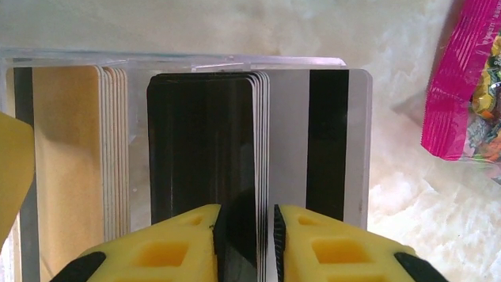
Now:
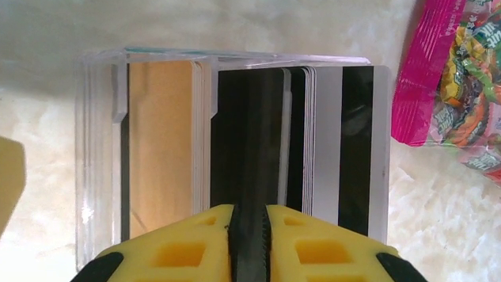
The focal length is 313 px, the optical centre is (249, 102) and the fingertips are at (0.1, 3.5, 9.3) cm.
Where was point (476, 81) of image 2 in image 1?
out of view
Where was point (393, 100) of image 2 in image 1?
[423, 109]
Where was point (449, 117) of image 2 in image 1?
[481, 130]
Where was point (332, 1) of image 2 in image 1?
[369, 3]
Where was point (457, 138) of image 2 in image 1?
[488, 152]
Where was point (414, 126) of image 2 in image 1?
[448, 138]
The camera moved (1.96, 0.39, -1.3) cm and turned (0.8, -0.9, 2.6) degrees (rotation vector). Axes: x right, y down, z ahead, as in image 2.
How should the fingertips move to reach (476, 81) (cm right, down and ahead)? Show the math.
In image 1: out of view, so can't triangulate
Estimated depth: about 21.9 cm
Right of the camera: about 16.2 cm
Down from the camera: about -1.5 cm
From the fingertips = (right, down, depth) - fingertips = (16.2, -1.5, 21.9) - (0.1, 3.5, 9.3) = (16.1, -5.0, 12.6) cm
Would closing now pinch that exact spot? no
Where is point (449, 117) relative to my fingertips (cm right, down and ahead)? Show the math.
In image 1: (481, 130)
Lens distortion: small
Corrected for the turn = (481, 130) rotated by (-0.8, 0.9, -2.6) degrees = (490, 124)
Shift in x = 490 - 449 = 41 px
Pixels from centre = 490 - 249 = 241 px
Depth = (focal length * move right - pixels from centre * move ahead) / shift = (313 * 1.96 - 241 * (-1.3)) / 41 = (613.48 - (-313.3)) / 41 = 926.78 / 41 = 22.6 cm
Right of the camera: about 14.7 cm
Down from the camera: about 1.1 cm
From the fingertips = (right, down, depth) - fingertips = (14.7, 1.1, 22.6) - (0.1, 3.5, 9.3) = (14.6, -2.4, 13.3) cm
Would closing now pinch that exact spot? no
